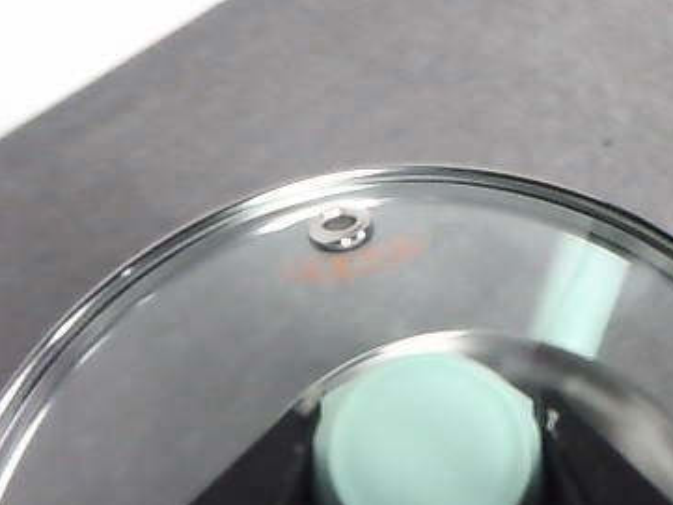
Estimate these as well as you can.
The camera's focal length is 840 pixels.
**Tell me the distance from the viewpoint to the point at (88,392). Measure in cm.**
~16.5 cm

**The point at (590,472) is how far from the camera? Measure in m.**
~0.093 m

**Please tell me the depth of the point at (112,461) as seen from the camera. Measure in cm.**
~16.1 cm

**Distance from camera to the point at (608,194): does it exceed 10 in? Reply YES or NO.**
YES

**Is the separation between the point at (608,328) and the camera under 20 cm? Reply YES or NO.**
YES

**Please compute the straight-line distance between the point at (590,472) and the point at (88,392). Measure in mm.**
~103 mm

